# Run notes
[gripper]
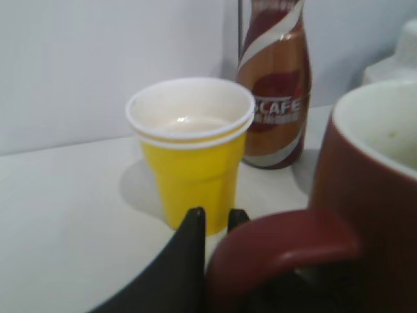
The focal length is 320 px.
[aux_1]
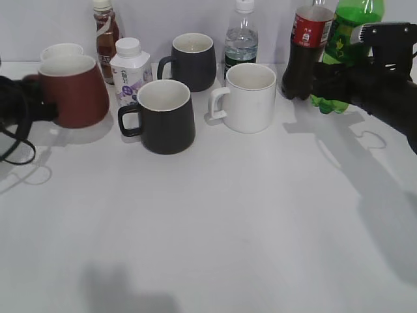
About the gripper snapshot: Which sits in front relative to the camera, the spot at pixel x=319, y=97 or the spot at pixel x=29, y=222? The spot at pixel x=29, y=222.
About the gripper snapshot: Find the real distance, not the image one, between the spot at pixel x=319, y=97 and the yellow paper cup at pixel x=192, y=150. Approx. 23.5 cm.
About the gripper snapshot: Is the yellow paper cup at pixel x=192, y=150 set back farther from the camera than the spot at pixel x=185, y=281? Yes.
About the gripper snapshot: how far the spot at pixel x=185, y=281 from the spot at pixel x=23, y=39 Approx. 24.8 cm.
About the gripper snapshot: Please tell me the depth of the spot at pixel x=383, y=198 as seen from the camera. Approx. 6.9 cm.
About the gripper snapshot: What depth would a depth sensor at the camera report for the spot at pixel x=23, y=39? Approx. 24.7 cm.
